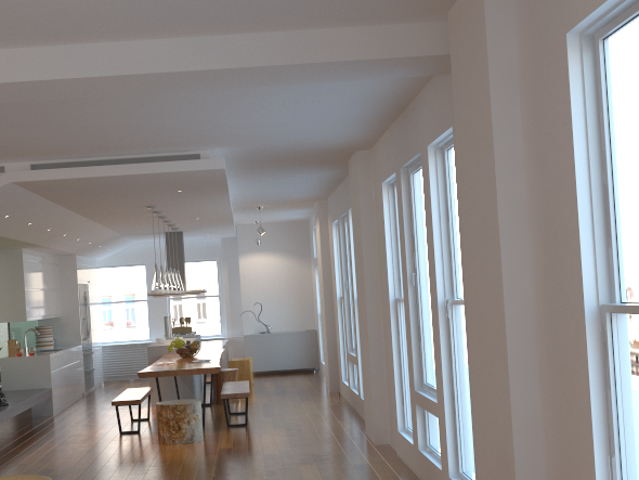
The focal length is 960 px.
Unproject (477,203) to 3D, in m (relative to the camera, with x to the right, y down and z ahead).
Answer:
(0.73, -0.17, 4.54)

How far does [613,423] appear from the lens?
11.5 ft

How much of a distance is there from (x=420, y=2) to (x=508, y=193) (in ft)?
3.65

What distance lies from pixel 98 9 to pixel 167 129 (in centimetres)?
270

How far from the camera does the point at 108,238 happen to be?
48.9 ft

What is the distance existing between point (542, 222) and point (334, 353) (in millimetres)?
9707

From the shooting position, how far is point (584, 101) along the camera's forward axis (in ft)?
11.8

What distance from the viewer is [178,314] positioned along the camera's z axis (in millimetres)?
17905

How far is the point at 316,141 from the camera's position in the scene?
8.17m

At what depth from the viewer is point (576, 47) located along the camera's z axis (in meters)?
3.61

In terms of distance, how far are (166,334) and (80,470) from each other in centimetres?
660

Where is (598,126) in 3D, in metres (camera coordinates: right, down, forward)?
(1.01, -0.41, 3.59)

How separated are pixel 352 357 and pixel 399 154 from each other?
4592mm

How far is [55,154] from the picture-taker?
7.80m

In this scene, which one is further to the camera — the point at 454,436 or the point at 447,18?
the point at 454,436

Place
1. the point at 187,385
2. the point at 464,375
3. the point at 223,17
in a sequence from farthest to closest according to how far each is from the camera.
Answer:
the point at 187,385 > the point at 464,375 > the point at 223,17

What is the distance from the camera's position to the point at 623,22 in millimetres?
3351

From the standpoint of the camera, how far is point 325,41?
5.01 meters

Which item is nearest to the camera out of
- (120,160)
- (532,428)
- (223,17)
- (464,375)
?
(532,428)

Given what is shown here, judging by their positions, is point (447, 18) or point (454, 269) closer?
point (447, 18)

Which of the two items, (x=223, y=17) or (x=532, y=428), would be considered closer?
(x=532, y=428)

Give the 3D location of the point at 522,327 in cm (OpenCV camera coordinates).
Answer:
(86, 38, 416)

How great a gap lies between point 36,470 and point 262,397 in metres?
5.30
